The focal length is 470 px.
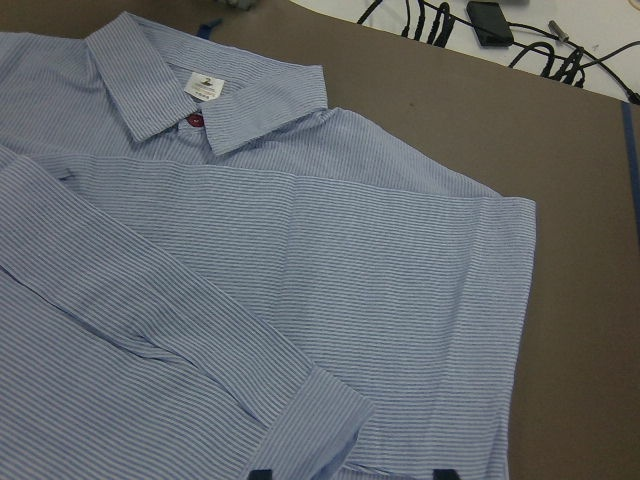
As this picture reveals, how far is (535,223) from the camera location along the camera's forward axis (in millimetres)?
370

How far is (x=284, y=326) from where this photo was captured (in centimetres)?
29.8

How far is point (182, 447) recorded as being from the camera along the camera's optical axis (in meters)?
0.25

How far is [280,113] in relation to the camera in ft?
1.16

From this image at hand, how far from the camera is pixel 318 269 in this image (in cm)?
31.8

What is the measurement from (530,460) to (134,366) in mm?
250

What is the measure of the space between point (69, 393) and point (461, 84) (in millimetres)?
387

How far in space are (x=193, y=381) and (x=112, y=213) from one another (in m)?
0.12

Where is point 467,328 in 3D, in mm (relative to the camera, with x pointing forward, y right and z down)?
(323, 102, 60)

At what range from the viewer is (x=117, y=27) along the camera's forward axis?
36.1 cm

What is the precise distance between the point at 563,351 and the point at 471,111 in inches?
8.41

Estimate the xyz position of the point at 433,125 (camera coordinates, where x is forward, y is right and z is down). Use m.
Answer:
(0.396, 0.096, -0.100)

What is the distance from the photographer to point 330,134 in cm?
36.4

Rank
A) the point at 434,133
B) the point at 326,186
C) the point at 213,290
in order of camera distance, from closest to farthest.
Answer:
1. the point at 213,290
2. the point at 326,186
3. the point at 434,133

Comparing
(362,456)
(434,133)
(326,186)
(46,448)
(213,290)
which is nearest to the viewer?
(46,448)

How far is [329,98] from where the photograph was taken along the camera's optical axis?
385mm

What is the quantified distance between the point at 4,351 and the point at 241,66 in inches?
10.24

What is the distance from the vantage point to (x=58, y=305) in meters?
0.27

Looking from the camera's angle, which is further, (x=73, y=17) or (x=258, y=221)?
(x=73, y=17)

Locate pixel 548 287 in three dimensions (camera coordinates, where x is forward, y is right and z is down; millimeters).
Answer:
(351, 172, 34)

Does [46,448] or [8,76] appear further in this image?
[8,76]

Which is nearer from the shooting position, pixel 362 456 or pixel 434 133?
pixel 362 456

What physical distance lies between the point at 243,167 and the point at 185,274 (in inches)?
3.58
